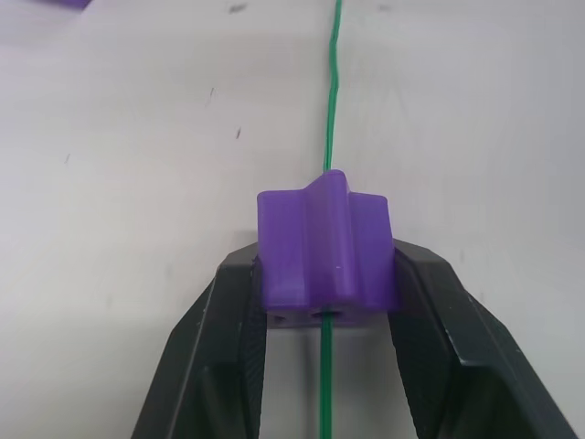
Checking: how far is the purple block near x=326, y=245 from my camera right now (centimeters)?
7.9 centimeters.
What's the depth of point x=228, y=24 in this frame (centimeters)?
14.9 centimeters.
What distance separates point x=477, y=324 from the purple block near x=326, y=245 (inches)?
1.3 inches.
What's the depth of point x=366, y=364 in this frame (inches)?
3.5 inches.
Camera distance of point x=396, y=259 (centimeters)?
8.2 centimeters.
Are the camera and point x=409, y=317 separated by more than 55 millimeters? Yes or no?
Yes.
